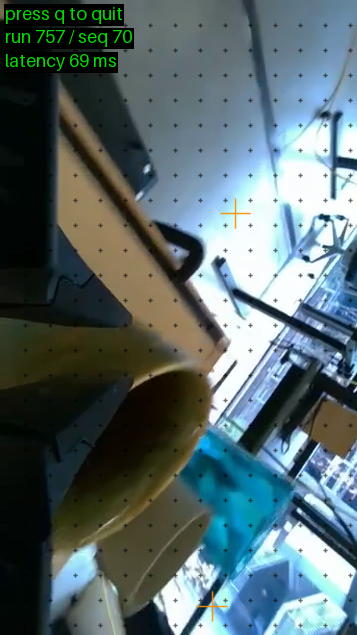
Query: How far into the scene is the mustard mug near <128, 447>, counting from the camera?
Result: 15.2 cm.
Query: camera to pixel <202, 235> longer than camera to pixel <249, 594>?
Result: No.
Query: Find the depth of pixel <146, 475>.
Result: 14.4 cm.
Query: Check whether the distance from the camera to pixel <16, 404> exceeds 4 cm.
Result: Yes.
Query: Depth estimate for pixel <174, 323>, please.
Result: 31.9 cm.
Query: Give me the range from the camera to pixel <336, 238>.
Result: 297.2 cm.
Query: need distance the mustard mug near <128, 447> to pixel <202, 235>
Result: 178.0 cm.
